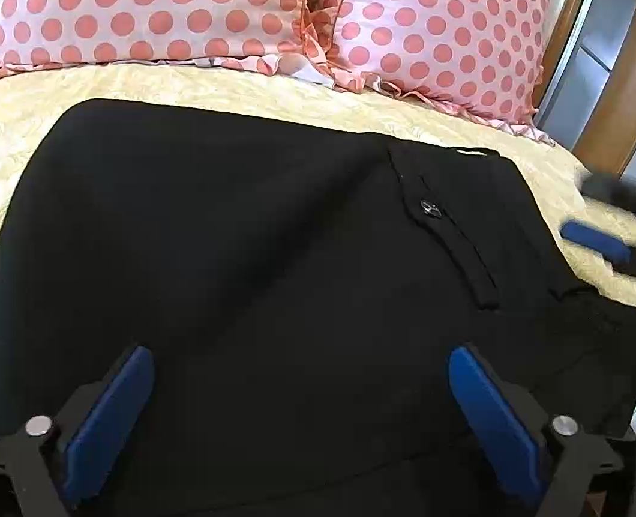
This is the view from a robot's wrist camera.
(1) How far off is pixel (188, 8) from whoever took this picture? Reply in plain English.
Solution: In camera coordinates, pixel (188, 8) has a depth of 327 mm.
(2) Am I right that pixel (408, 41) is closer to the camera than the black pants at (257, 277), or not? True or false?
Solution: False
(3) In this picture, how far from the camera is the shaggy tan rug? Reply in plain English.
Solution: I'd need a view that shows the shaggy tan rug, and this one doesn't.
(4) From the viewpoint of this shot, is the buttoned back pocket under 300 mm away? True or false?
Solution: True
